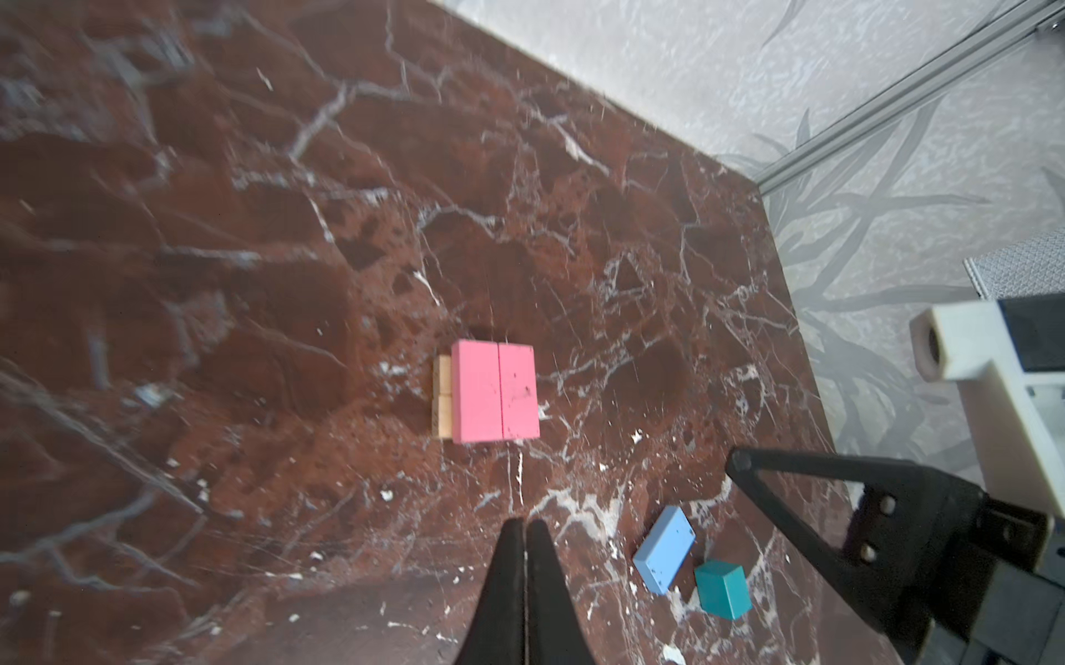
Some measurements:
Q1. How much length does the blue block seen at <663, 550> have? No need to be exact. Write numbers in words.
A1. six centimetres

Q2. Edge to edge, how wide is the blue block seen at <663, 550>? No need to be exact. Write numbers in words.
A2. four centimetres

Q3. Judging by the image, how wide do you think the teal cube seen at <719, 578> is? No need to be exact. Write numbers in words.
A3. four centimetres

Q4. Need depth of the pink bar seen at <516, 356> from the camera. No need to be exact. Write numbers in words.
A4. twenty-six centimetres

